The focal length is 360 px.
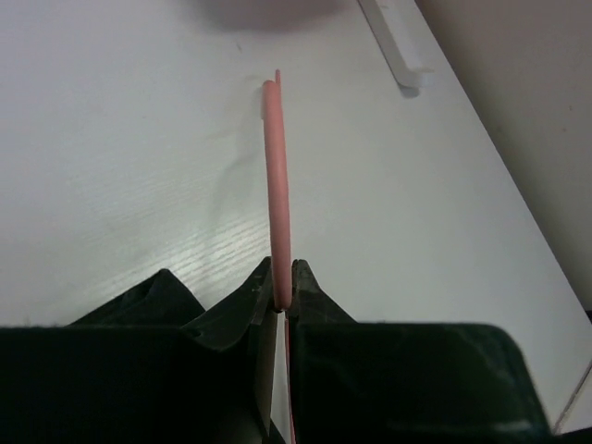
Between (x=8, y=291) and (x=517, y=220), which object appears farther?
(x=517, y=220)

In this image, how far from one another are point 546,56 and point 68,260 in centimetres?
49.0

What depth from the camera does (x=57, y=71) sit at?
0.236m

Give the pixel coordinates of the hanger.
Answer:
(277, 185)

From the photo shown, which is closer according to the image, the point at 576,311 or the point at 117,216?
the point at 117,216

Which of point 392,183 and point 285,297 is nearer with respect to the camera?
point 285,297

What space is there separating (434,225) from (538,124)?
0.198 metres

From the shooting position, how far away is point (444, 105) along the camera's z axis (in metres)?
0.417

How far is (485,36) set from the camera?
1.391ft

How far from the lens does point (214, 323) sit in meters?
0.082

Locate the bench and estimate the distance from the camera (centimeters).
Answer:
(111,139), 24.1 centimeters

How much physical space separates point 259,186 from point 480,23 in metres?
0.350

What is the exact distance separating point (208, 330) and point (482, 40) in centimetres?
49.1

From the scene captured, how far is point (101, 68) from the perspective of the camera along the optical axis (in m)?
0.249

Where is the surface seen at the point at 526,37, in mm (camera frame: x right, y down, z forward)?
(253, -210, 396)

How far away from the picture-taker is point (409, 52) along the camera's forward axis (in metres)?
0.379

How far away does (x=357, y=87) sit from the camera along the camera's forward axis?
1.180 feet

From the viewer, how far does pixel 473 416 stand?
0.029 metres

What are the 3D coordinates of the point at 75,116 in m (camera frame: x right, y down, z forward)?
(-0.146, -0.073, 0.234)
